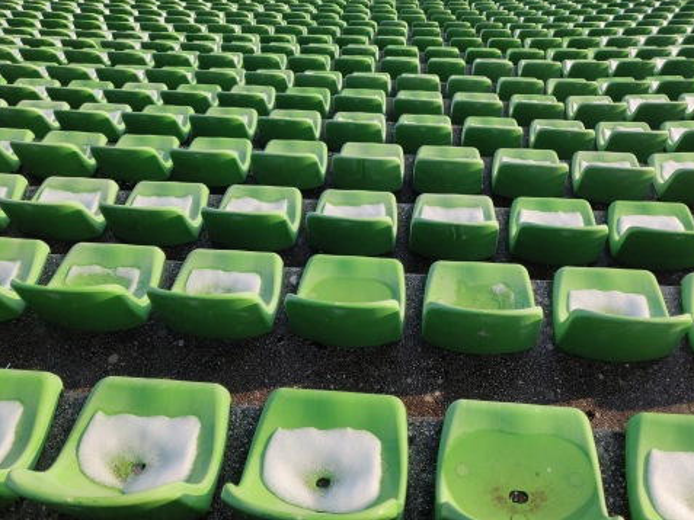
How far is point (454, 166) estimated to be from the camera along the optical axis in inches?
134

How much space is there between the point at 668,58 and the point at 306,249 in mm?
4921

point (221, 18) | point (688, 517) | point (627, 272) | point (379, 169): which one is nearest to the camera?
point (688, 517)

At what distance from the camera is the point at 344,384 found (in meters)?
2.35

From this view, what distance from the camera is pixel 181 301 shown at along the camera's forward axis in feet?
7.16

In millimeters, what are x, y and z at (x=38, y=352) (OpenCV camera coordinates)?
(-1528, 459, 2576)

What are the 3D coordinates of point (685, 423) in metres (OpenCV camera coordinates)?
(1.30, 0.63, 1.83)

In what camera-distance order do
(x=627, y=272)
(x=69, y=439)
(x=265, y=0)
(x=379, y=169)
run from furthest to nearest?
(x=265, y=0), (x=379, y=169), (x=627, y=272), (x=69, y=439)

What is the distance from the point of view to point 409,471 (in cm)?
195

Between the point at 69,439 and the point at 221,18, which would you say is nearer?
the point at 69,439

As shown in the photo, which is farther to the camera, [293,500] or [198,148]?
[198,148]

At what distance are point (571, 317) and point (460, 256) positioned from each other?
37.7 inches

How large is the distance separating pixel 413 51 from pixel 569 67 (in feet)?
6.13

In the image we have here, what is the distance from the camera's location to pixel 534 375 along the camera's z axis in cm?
230

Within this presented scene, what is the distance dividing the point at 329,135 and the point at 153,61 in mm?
3071

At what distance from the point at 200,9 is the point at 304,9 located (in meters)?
1.81

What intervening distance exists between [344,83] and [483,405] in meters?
4.37

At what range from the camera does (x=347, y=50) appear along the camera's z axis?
6169 mm

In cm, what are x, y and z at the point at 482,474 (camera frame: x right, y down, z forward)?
(50, 78, 179)

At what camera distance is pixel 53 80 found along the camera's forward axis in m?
5.27

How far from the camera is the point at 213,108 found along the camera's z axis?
449 centimetres

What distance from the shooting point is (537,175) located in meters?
3.33

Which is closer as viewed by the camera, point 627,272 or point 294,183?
point 627,272
